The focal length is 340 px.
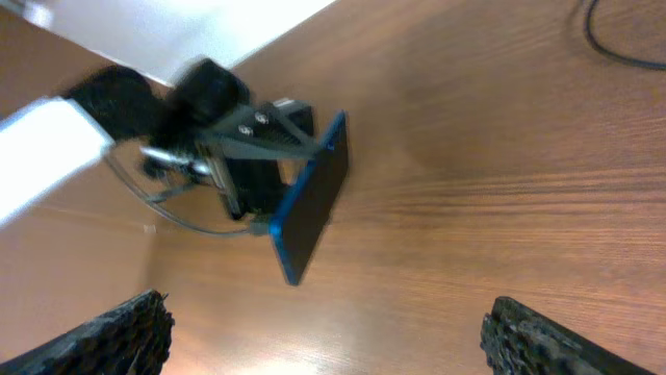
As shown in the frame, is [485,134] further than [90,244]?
No

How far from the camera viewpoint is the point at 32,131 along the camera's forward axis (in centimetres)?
26.6

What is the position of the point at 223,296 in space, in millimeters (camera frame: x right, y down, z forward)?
(-189, 195, 597)

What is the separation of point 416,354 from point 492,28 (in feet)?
1.192

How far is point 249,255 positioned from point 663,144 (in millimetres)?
528

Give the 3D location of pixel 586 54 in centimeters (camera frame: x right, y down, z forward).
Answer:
(23.4, -12.0, 30.6)

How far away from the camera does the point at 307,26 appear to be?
66.7cm

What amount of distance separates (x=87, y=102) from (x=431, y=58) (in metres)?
0.377

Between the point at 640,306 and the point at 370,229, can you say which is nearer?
the point at 640,306

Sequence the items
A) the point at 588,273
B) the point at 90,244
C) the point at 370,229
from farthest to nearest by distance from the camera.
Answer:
the point at 90,244
the point at 370,229
the point at 588,273

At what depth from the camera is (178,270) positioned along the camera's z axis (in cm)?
74.8

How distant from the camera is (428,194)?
1.234ft

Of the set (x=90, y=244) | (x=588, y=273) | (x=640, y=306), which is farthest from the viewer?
(x=90, y=244)

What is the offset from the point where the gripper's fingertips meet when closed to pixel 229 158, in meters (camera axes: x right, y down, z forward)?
(-0.087, -0.059, 0.200)

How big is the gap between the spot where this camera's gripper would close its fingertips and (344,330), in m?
0.335

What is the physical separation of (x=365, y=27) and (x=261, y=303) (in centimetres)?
46.5

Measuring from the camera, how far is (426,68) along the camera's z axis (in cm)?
43.2

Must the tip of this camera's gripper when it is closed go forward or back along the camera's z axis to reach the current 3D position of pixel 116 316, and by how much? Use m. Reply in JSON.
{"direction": "back", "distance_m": 0.020}

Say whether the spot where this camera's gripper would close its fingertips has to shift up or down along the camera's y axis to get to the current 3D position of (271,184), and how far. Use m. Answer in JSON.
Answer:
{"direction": "up", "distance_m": 0.036}

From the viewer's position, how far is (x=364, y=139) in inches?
18.48

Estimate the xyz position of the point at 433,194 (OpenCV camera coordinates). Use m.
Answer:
(0.114, 0.009, 0.372)

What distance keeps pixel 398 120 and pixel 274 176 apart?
0.601 feet

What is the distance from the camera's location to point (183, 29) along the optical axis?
74.8 centimetres

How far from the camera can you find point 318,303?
0.440 metres

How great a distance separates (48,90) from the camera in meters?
0.772

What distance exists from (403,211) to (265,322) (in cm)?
27.2

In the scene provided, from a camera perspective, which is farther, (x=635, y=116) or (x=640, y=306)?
(x=635, y=116)
